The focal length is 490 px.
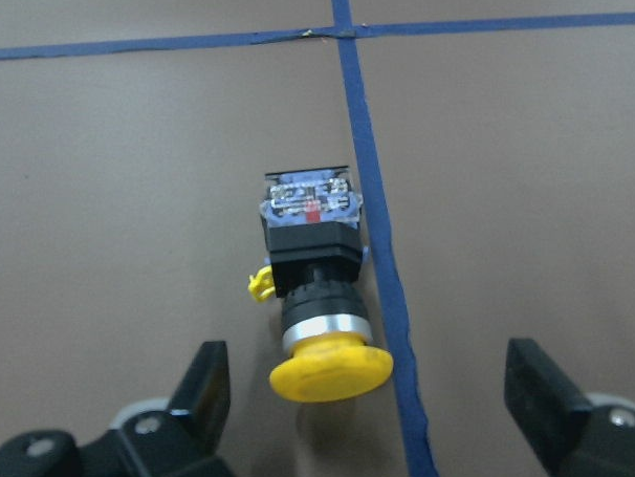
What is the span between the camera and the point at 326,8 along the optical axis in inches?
10.77

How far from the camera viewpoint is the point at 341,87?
0.244 m

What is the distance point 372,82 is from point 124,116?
121 mm

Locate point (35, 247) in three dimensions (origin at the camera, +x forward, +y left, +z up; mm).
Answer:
(199, 113, -4)

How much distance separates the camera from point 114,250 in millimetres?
199

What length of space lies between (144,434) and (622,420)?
0.318 feet

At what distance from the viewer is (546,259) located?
19.6 cm

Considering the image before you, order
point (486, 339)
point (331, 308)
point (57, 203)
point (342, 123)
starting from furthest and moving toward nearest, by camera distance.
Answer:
point (342, 123)
point (57, 203)
point (486, 339)
point (331, 308)

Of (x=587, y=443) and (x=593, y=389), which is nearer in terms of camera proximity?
(x=587, y=443)

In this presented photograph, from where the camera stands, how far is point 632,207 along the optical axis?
0.209 meters

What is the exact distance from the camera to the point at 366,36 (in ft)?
0.862

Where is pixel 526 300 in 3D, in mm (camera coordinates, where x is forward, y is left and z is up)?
(188, -81, -24)

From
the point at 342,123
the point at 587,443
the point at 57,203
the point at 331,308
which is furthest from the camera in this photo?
the point at 342,123

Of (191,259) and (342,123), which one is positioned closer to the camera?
(191,259)

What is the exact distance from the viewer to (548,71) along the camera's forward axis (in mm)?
250

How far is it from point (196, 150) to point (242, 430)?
0.405 ft

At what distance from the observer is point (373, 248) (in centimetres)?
20.0

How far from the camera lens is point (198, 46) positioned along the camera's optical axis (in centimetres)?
25.7

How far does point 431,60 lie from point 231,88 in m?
0.104

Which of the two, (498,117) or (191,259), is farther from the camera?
(498,117)

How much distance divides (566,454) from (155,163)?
189mm

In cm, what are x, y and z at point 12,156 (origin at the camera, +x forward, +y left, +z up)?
(22.2, 13.7, 3.7)

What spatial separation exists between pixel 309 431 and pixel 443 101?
165 millimetres
